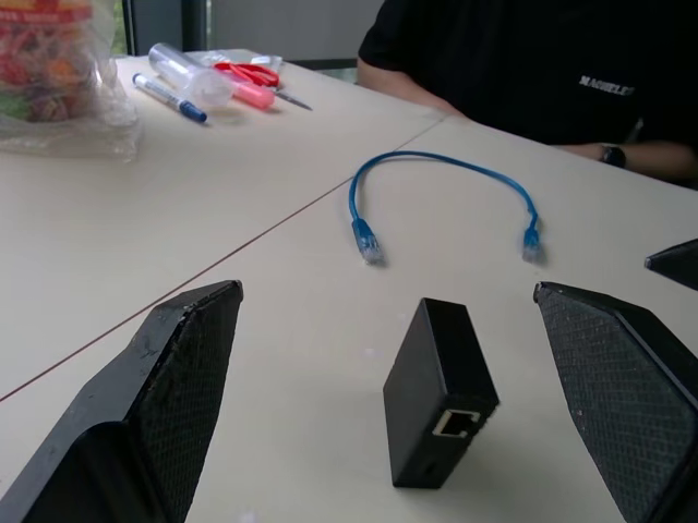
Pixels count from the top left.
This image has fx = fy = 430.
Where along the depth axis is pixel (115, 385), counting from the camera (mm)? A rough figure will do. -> 61 mm.
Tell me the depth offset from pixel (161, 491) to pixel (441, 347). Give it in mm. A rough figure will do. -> 75 mm.
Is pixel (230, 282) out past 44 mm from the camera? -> Yes.
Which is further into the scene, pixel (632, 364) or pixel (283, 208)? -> Pixel (283, 208).
